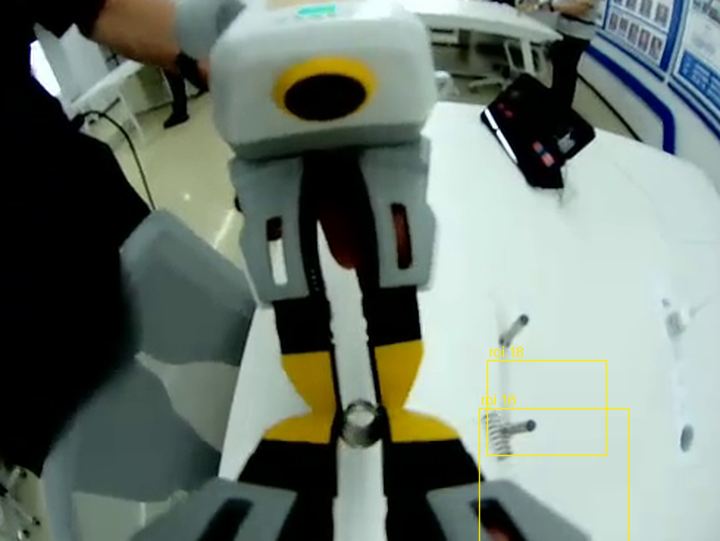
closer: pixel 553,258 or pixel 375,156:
pixel 375,156
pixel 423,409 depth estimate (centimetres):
27.6
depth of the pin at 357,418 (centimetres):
11.6
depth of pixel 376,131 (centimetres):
10.1
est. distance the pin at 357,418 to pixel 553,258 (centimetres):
36.2
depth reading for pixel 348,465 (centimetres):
25.2
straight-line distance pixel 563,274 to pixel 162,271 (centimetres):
47.5
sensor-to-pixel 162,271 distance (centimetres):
27.1
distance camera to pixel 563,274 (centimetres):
34.2
